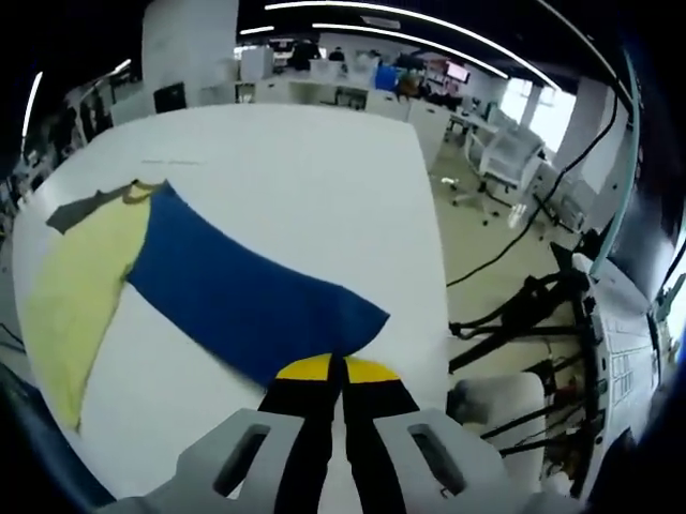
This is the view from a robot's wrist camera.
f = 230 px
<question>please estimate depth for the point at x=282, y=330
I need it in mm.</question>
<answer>181</answer>
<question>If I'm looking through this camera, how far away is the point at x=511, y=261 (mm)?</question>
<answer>1481</answer>
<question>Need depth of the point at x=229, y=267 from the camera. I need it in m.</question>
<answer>0.23</answer>
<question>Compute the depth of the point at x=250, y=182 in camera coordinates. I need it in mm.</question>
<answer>356</answer>
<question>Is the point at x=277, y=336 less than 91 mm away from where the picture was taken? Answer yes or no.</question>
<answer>No.</answer>
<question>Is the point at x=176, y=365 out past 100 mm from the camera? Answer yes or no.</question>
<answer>Yes.</answer>
